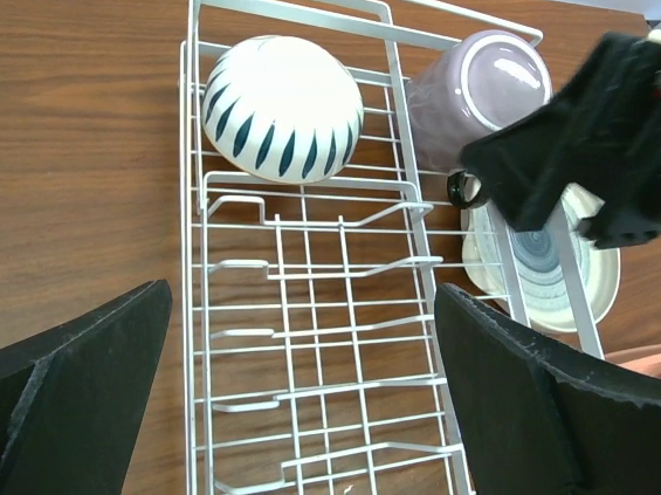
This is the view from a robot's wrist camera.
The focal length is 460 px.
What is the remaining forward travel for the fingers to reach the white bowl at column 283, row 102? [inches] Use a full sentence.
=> The approach depth from the fingertips to the white bowl at column 283, row 102 is about 6.1 inches.
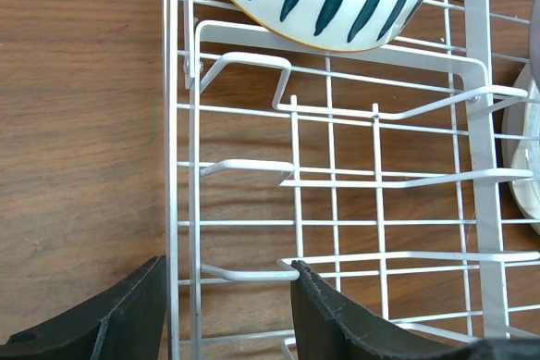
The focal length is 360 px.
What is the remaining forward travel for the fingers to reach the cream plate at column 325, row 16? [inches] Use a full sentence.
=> The approach depth from the fingertips to the cream plate at column 325, row 16 is about 3.1 inches.
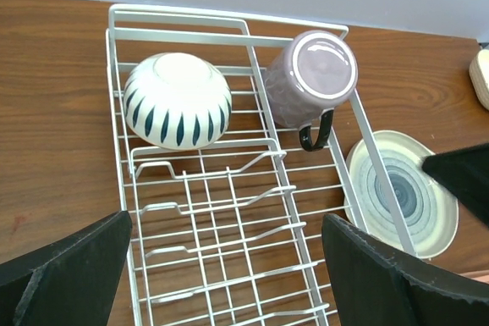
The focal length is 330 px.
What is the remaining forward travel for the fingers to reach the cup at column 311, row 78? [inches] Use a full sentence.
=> The approach depth from the fingertips to the cup at column 311, row 78 is about 8.1 inches.
